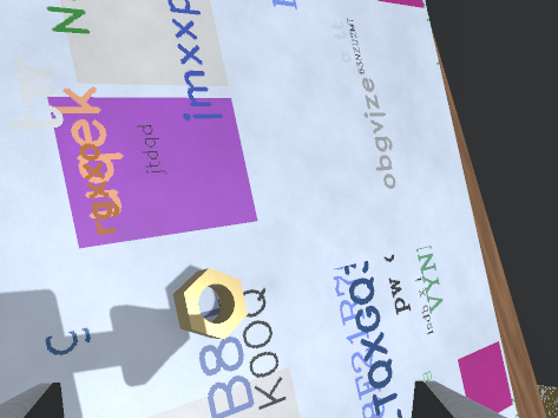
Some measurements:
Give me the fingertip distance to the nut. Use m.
0.105 m
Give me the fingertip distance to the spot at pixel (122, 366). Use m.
0.101 m
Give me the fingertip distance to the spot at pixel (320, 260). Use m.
0.162 m
